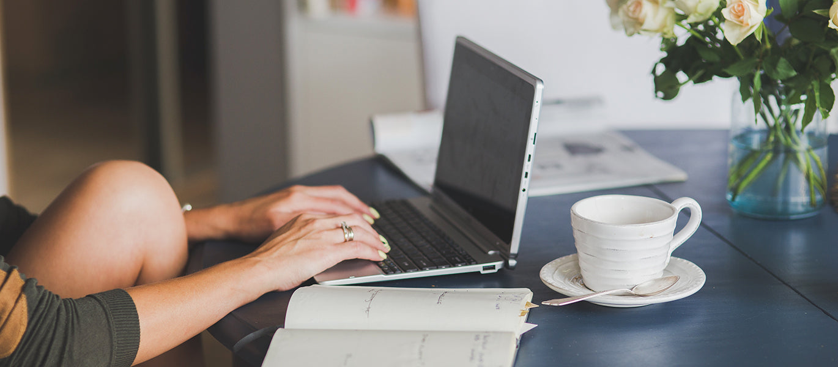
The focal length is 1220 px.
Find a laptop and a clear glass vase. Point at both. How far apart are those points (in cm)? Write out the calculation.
Laptop: pixel (463, 179), depth ≈ 130.6 cm
Clear glass vase: pixel (775, 158), depth ≈ 128.4 cm
Difference across the image ≈ 32.7 cm
Depth difference = 130.6 - 128.4 = 2.2 cm
Straight-line distance = sqrt(difference across the image^2 + depth difference^2) = sqrt(32.7^2 + 2.2^2) = 32.8 cm
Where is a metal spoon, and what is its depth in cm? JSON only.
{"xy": [635, 291], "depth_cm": 108.2}
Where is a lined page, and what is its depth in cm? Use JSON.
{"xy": [407, 308], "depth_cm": 104.4}
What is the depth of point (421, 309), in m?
1.042
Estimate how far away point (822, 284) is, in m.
1.126
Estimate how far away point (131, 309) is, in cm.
106.9
